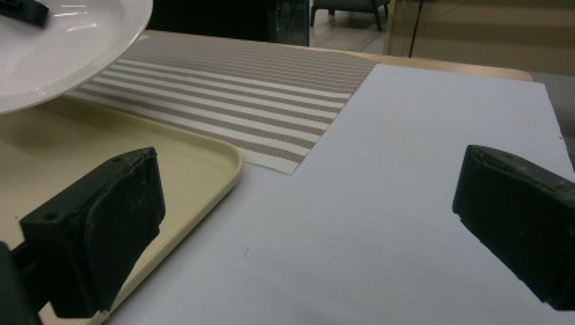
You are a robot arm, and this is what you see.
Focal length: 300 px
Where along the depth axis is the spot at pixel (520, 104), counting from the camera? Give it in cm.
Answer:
roughly 29.7 centimetres
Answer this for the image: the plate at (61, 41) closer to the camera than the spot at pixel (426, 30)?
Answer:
yes
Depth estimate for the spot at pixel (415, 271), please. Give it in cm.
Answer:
roughly 15.9 centimetres
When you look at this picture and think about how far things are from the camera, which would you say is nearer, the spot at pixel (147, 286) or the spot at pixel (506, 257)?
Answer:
the spot at pixel (506, 257)
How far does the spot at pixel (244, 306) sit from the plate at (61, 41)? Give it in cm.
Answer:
roughly 32.3 centimetres
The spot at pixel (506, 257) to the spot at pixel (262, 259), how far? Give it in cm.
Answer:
roughly 12.4 centimetres
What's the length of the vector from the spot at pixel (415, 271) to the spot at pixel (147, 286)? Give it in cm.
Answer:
roughly 14.7 centimetres
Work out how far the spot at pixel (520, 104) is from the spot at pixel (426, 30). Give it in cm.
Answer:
roughly 121.3 centimetres
